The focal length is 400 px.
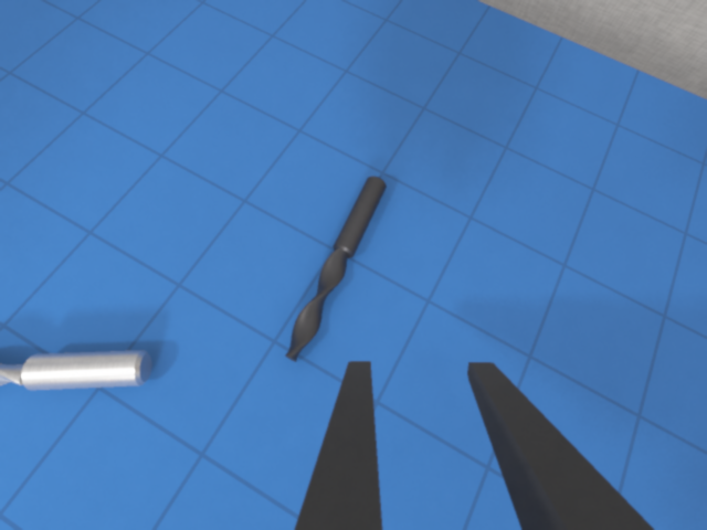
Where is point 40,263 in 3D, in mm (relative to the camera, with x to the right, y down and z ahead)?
(-122, -1, 154)

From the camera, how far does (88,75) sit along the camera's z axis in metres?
0.188

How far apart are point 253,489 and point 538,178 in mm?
173

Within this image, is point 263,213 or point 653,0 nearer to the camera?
point 263,213

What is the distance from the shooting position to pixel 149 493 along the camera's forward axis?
0.129 meters

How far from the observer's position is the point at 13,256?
0.505 ft

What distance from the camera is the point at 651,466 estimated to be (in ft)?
0.464

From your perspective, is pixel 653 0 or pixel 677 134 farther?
pixel 653 0

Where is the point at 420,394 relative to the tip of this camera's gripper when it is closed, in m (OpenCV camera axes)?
(0.007, 0.021, 0.041)

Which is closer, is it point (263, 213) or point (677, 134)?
point (263, 213)

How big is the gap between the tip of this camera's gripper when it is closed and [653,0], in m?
0.575

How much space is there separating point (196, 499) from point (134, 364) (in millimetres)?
48

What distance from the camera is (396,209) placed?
0.173 m

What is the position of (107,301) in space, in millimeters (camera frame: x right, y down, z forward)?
(-93, 14, 150)

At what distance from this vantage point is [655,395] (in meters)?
0.151

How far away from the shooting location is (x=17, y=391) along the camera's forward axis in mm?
137

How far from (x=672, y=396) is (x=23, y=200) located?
0.269 m

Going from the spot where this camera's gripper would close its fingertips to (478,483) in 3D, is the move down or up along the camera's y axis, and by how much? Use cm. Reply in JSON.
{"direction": "down", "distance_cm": 4.8}

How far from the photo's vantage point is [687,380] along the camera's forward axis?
0.504ft

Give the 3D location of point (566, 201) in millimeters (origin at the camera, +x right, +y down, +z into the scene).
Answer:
(97, -29, 180)

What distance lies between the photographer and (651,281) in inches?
6.62

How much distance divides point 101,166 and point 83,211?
0.022 meters

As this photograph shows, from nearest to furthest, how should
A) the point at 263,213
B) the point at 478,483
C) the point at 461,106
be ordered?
1. the point at 478,483
2. the point at 263,213
3. the point at 461,106

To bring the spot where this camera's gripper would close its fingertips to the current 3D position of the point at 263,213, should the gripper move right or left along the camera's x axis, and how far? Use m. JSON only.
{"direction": "left", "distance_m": 0.055}

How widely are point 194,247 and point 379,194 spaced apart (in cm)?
7.9

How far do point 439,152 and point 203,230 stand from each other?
0.364 ft

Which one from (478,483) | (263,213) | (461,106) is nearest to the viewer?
(478,483)
